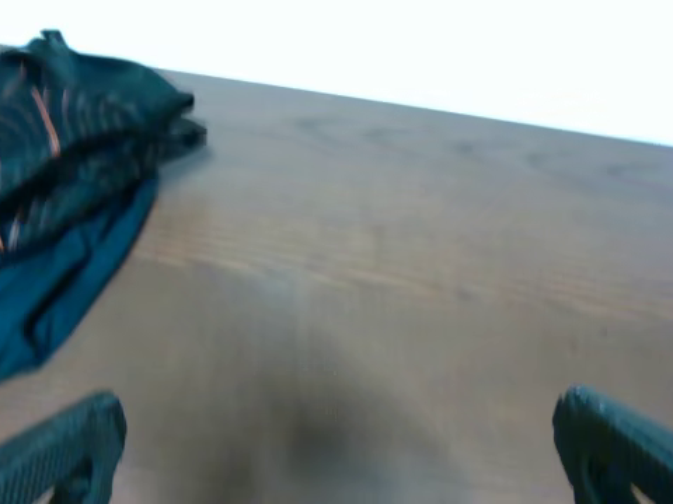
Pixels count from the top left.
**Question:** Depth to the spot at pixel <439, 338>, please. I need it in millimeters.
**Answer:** 355 mm or so.

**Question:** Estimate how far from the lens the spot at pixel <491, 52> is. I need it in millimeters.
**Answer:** The depth is 580 mm.

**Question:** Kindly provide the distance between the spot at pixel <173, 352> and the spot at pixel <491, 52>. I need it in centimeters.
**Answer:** Around 52 cm.

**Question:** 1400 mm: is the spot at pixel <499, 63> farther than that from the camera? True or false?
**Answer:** false

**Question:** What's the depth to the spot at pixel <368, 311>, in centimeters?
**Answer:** It's 36 cm away.

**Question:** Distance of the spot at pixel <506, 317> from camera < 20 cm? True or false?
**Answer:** false

